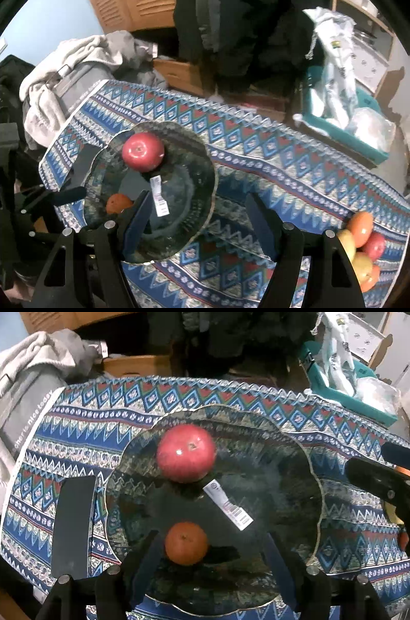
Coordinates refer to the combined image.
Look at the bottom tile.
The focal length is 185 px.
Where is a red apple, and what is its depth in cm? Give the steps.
Position in the image: (186, 453)
Opposite edges: (156, 453), (216, 453)
Span in the image = 216 - 156 = 60 px
Physical span ≈ 6.8 cm
Distance from the camera = focal length × physical span / span in the image = 185 × 6.8 / 60 = 21.0 cm
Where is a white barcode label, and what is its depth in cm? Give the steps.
Position in the image: (228, 506)
Opposite edges: (208, 483), (247, 526)
Span in the image = √((247 - 208)² + (526 - 483)²) = 58 px
Physical span ≈ 7.5 cm
Distance from the camera = focal length × physical span / span in the image = 185 × 7.5 / 58 = 23.9 cm
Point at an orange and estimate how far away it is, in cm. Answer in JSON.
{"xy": [186, 543], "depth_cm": 17.3}
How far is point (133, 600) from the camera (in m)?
0.062
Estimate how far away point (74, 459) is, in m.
0.244
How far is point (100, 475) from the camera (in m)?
0.243
